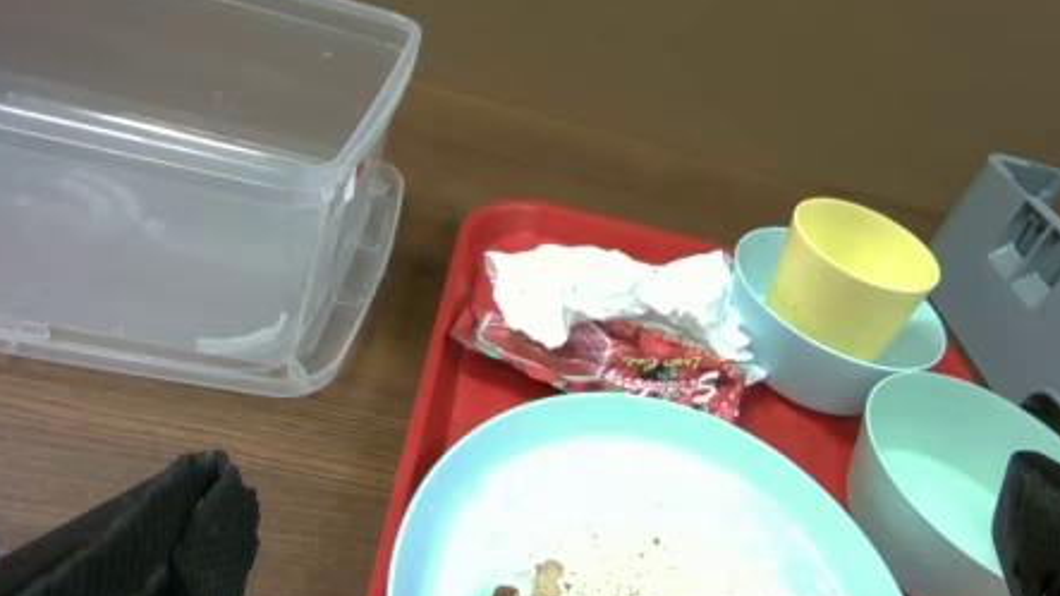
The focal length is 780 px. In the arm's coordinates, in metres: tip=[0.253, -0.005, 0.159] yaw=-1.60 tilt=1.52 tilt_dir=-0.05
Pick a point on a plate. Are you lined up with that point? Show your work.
Plate: pixel (606, 477)
Where the gripper would land, going straight down: below the image
Gap right in the image ≈ 0.046 m
Gap up in the image ≈ 0.154 m
Image right, in the arm's axes = (cos(yaw), sin(yaw)) = (cos(-1.60), sin(-1.60)) = (-0.029, -1.000)
Image up, in the arm's axes = (-sin(yaw), cos(yaw)) = (1.000, -0.029)
Move = gap right × image right + gap up × image up = 0.046 × (-0.029, -1.000) + 0.154 × (1.000, -0.029) = (0.153, -0.050) m
Target = tip + move = (0.253, -0.005) + (0.153, -0.050) = (0.406, -0.055) m
Distance to move = √(0.153² + (-0.050)²) = 0.161 m
Lined up (within 0.02 m)? 0.161 ≥ 0.02, so no
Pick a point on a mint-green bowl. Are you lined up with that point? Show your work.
Mint-green bowl: pixel (941, 439)
Where the gripper would land, going straight down: below the image
Gap right in the image ≈ 0.209 m
Gap up in the image ≈ 0.208 m
Image right, in the arm's axes = (cos(yaw), sin(yaw)) = (cos(-1.60), sin(-1.60)) = (-0.029, -1.000)
Image up, in the arm's axes = (-sin(yaw), cos(yaw)) = (1.000, -0.029)
Move = gap right × image right + gap up × image up = 0.209 × (-0.029, -1.000) + 0.208 × (1.000, -0.029) = (0.202, -0.215) m
Target = tip + move = (0.253, -0.005) + (0.202, -0.215) = (0.455, -0.220) m
Distance to move = √(0.202² + (-0.215)²) = 0.295 m
Lined up (within 0.02 m)? 0.295 ≥ 0.02, so no
